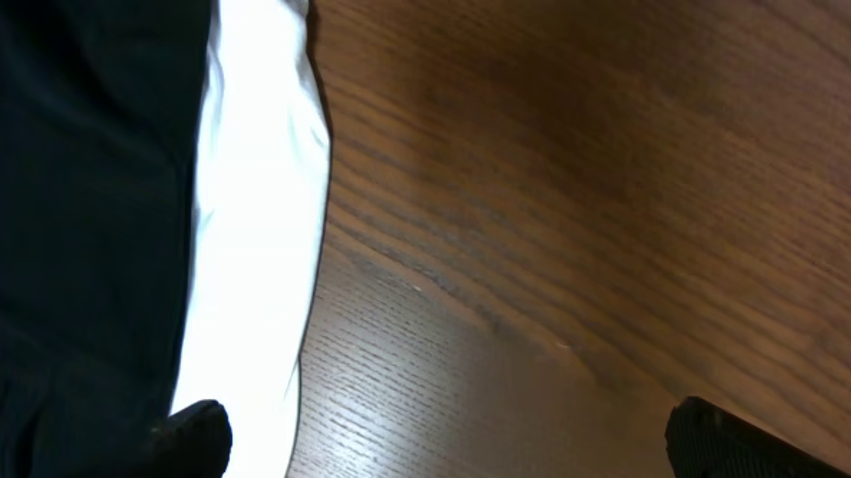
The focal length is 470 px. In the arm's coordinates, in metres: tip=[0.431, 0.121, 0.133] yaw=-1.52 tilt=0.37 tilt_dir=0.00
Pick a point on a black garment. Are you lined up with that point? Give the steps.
Black garment: at (95, 59)
Going straight down, the gripper lands at: (443, 300)
Error right in the picture ≈ -0.154 m
Error up in the picture ≈ 0.109 m
Picture right, in the arm's axes = (cos(yaw), sin(yaw)) = (cos(-1.52), sin(-1.52)) = (0.051, -0.999)
Picture up, in the arm's axes = (-sin(yaw), cos(yaw)) = (0.999, 0.051)
Move = error right · picture right + error up · picture up = -0.154 · (0.051, -0.999) + 0.109 · (0.999, 0.051) = (0.101, 0.159) m
New position = tip + move = (0.431, 0.121) + (0.101, 0.159) = (0.532, 0.280) m
Distance to move = √(0.101² + 0.159²) = 0.188 m
Lined up (within 0.02 m)? 0.188 ≥ 0.02, so no
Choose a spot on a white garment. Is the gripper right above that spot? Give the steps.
White garment: at (264, 141)
Going straight down, the gripper lands at: (443, 300)
Error right in the picture ≈ -0.084 m
Error up in the picture ≈ 0.076 m
Picture right, in the arm's axes = (cos(yaw), sin(yaw)) = (cos(-1.52), sin(-1.52)) = (0.051, -0.999)
Picture up, in the arm's axes = (-sin(yaw), cos(yaw)) = (0.999, 0.051)
Move = error right · picture right + error up · picture up = -0.084 · (0.051, -0.999) + 0.076 · (0.999, 0.051) = (0.072, 0.088) m
New position = tip + move = (0.431, 0.121) + (0.072, 0.088) = (0.503, 0.209) m
Distance to move = √(0.072² + 0.088²) = 0.114 m
Lined up (within 0.02 m)? 0.114 ≥ 0.02, so no
